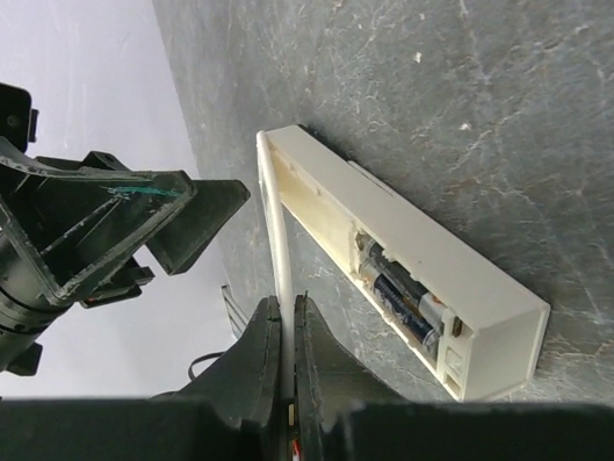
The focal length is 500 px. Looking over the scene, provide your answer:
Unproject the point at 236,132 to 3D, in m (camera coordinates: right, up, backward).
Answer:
(-0.053, 0.073, -0.377)

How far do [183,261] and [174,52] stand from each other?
0.315 meters

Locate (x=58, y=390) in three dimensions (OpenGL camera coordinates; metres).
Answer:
(-0.352, -0.227, -0.690)

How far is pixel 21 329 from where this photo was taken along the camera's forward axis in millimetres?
299

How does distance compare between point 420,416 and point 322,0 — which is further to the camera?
point 322,0

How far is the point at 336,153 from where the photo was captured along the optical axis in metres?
0.217

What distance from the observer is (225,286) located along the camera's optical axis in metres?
0.733

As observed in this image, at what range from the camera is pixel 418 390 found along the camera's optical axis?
207 millimetres

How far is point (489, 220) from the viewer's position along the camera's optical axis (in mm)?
136

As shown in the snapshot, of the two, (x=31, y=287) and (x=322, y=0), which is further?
(x=31, y=287)

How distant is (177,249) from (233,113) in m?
0.117

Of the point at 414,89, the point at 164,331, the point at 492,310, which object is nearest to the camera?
the point at 492,310

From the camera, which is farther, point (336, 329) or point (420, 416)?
point (336, 329)

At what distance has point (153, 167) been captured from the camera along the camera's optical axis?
26.95 inches

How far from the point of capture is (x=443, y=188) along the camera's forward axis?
151 mm

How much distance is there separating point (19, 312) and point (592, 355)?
29.3 cm

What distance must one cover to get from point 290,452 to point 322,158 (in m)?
0.124

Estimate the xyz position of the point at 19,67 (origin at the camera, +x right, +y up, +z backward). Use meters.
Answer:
(-0.357, 0.201, -0.617)

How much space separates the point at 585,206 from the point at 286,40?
16.7 centimetres

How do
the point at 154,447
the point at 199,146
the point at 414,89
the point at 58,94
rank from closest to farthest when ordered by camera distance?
the point at 154,447, the point at 414,89, the point at 199,146, the point at 58,94

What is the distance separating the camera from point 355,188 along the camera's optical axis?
17.8 centimetres

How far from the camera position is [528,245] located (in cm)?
12.4
